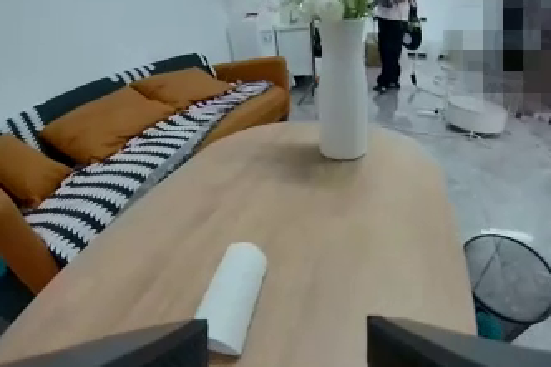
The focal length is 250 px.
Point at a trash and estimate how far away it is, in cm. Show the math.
Pixel: (234, 298)
Edge pixels: (206, 290), (254, 304)
Apparent size = sqrt((254 - 206)**2 + (304 - 290)**2) = 50 px
Actual size ~ 4.5 cm
Depth = focal length * actual size / apparent size = 250 * 4.5 / 50 = 22.5 cm
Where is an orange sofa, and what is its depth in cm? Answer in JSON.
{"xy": [108, 151], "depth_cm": 79.4}
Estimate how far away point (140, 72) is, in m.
1.213
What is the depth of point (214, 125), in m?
1.026
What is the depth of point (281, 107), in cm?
158.2
